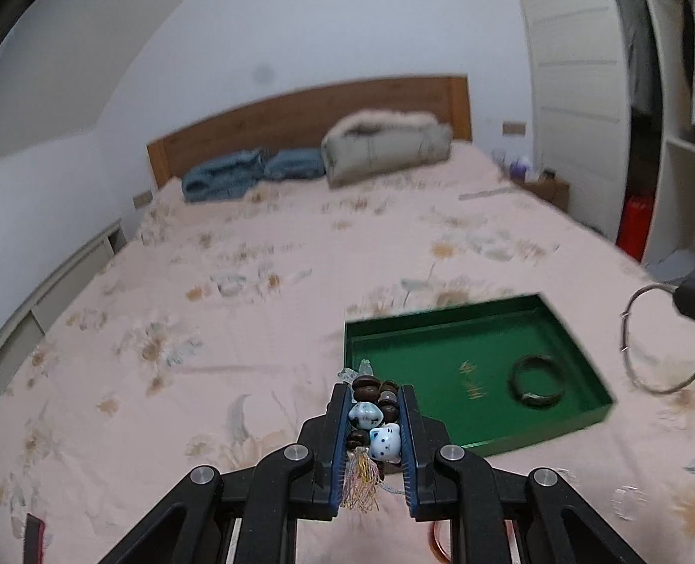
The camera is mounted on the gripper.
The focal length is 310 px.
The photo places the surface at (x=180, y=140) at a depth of 148.2 centimeters.
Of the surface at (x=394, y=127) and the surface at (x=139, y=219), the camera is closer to the surface at (x=394, y=127).
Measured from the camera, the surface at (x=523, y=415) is 27.7 centimeters away.
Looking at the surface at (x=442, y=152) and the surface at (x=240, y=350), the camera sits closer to the surface at (x=240, y=350).
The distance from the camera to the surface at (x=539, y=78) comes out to 128.5 centimeters.
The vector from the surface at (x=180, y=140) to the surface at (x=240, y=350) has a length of 161.5 centimeters.
